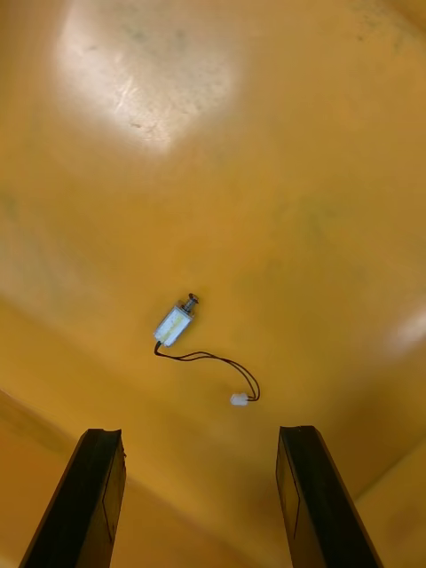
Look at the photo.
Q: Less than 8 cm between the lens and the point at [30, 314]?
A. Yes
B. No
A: B
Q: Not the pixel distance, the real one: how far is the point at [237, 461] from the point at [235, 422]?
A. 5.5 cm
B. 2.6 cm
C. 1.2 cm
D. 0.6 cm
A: B
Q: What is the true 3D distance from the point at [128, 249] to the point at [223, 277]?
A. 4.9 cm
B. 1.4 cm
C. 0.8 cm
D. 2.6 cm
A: A
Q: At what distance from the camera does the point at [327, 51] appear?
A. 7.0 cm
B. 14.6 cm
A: B
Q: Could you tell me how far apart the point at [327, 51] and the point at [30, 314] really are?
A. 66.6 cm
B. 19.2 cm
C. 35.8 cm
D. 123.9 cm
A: B
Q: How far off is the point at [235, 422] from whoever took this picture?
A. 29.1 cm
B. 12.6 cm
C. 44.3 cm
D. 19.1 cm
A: D
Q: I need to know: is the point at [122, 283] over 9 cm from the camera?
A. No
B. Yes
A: B
